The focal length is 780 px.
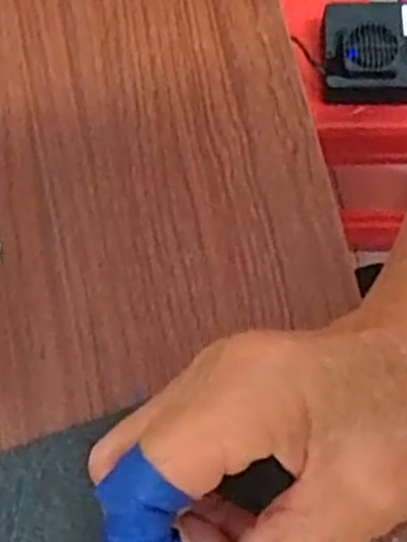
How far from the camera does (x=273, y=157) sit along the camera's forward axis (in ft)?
1.022

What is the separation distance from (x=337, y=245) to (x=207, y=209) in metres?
0.053

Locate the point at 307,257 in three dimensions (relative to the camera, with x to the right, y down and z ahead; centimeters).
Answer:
(4.0, -0.5, 29.9)

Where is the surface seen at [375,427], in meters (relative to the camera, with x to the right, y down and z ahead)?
(0.044, 0.040, 0.198)

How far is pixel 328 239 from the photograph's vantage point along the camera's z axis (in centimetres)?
30.0

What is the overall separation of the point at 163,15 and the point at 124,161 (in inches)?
2.72

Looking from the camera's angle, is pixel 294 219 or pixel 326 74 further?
pixel 326 74

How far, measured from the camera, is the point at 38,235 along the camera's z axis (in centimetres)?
30.8

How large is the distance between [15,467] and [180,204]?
11.5 cm

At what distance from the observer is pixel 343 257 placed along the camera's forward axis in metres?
0.297

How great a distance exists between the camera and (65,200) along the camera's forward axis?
310 millimetres

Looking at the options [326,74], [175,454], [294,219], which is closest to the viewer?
[175,454]

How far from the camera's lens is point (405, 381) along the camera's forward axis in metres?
0.206

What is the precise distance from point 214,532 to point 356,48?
0.417 metres

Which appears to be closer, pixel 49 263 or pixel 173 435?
pixel 173 435

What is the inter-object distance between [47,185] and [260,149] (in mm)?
87

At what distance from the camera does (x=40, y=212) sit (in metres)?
0.310

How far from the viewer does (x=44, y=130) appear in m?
0.317

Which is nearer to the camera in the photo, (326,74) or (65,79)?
(65,79)

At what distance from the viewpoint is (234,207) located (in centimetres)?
30.6

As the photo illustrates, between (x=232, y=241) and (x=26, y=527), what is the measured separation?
12.7 cm

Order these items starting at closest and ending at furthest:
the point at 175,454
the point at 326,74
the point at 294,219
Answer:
the point at 175,454 < the point at 294,219 < the point at 326,74

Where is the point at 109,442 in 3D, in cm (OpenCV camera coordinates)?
(-2.8, 5.1, 23.5)
